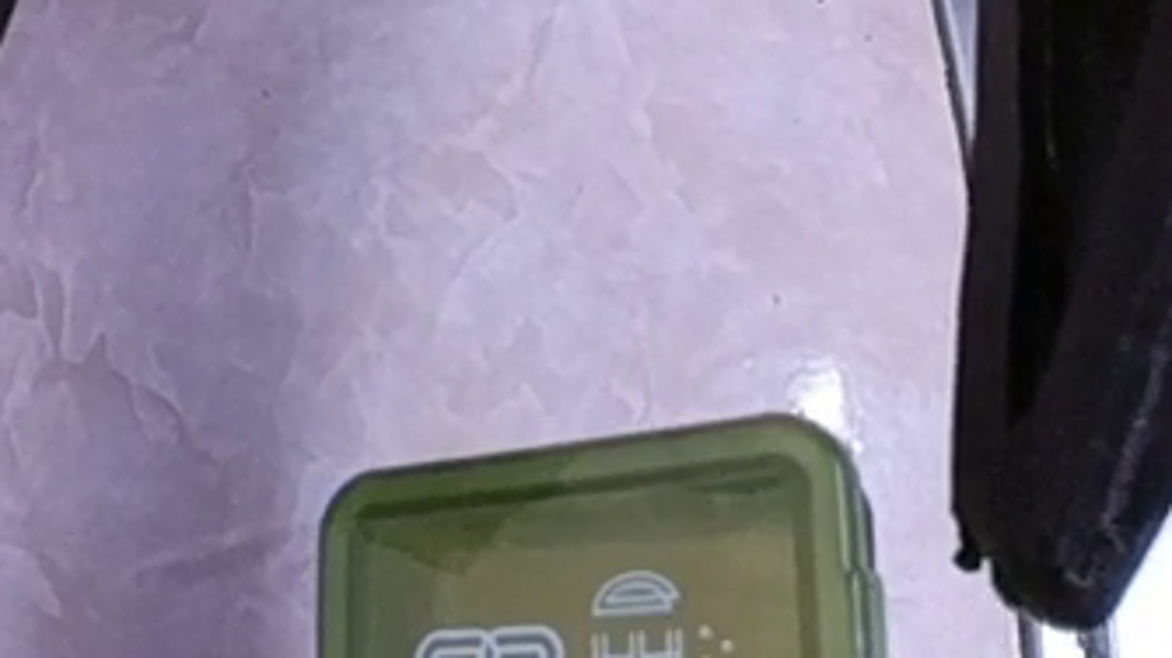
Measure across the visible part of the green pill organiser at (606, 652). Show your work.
Physical size ≈ 4.0 cm
Edge pixels: (321, 656), (884, 637)
Size in pixels = sqrt((884 - 321)^2 + (656 - 637)^2) = 563 px
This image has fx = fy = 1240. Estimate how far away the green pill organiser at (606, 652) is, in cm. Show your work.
Depth = focal length * physical size / size in pixels = 1240 * 4.0 / 563 = 8.8 cm
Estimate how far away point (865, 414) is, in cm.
26.9
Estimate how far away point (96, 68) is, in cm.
28.5
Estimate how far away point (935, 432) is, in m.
0.269
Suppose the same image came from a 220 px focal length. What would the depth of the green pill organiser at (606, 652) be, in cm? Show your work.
Depth = focal length * physical size / size in pixels = 220 * 4.0 / 563 = 1.6 cm
